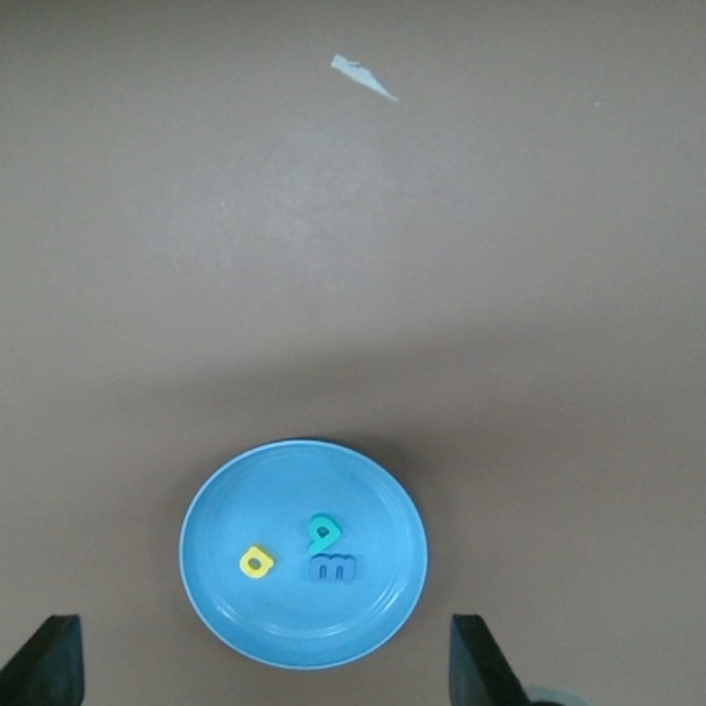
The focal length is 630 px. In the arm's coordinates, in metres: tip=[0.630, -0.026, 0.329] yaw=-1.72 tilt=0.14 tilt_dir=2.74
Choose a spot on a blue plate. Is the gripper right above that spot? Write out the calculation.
Blue plate: at (304, 599)
Spot straight below the gripper: (308, 377)
Error right in the picture ≈ -0.007 m
Error up in the picture ≈ -0.185 m
Picture right, in the arm's axes = (cos(yaw), sin(yaw)) = (cos(-1.72), sin(-1.72)) = (-0.149, -0.989)
Picture up, in the arm's axes = (-sin(yaw), cos(yaw)) = (0.989, -0.149)
Move = error right × picture right + error up × picture up = -0.007 × (-0.149, -0.989) + (-0.185) × (0.989, -0.149) = (-0.182, 0.034) m
Goal = tip + move = (0.630, -0.026) + (-0.182, 0.034) = (0.448, 0.008) m
Length of the move = √((-0.182)² + 0.034²) = 0.185 m
Lined up (within 0.02 m)? 0.185 ≥ 0.02, so no
